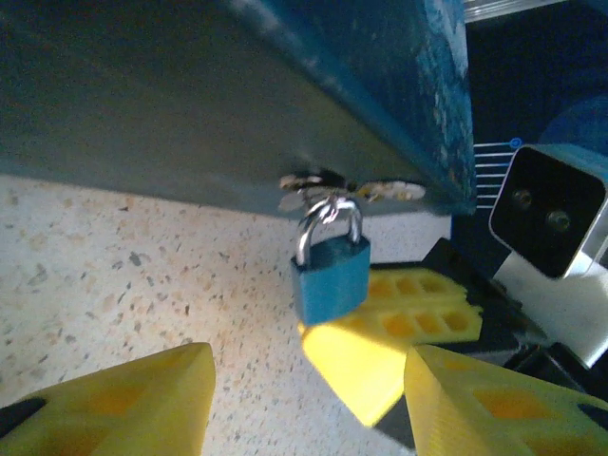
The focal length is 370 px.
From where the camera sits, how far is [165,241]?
0.125m

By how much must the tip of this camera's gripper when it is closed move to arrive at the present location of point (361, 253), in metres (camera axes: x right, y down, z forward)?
(0.016, -0.027, 0.018)

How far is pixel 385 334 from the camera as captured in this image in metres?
0.120

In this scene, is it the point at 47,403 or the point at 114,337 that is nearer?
the point at 47,403

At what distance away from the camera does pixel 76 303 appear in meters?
0.100

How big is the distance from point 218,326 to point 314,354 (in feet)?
0.147

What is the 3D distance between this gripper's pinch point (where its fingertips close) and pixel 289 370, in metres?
0.112

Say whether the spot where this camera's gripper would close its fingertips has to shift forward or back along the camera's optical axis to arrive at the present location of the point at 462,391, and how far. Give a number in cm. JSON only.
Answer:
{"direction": "back", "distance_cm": 2.7}

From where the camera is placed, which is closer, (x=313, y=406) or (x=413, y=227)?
(x=313, y=406)

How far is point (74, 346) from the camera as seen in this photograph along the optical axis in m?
0.100

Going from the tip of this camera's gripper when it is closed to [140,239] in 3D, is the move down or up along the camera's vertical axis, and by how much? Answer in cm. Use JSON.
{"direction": "up", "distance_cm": 3.0}

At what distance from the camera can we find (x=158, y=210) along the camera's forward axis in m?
0.122

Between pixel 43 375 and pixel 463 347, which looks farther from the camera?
pixel 463 347

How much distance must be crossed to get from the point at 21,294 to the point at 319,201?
0.254ft

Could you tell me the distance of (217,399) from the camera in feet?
0.490

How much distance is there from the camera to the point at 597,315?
0.447ft

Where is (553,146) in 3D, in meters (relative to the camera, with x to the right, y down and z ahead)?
(0.098, -0.032, 0.144)

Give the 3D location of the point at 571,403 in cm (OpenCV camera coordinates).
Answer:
(4.6, 3.0, 6.3)

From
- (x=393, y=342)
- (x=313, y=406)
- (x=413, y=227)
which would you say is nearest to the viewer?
(x=393, y=342)

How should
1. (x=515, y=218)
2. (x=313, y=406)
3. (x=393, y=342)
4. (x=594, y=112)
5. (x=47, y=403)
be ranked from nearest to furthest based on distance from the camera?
(x=47, y=403) → (x=393, y=342) → (x=515, y=218) → (x=313, y=406) → (x=594, y=112)

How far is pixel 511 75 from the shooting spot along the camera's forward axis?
641 millimetres

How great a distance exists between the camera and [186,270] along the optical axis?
0.438 ft

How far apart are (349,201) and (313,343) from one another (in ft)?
0.173

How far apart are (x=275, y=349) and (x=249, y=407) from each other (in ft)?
0.094

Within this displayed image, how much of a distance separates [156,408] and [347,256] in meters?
0.064

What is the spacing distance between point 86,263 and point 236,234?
0.063 metres

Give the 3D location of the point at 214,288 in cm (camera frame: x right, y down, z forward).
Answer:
(-3.5, 2.4, 14.6)
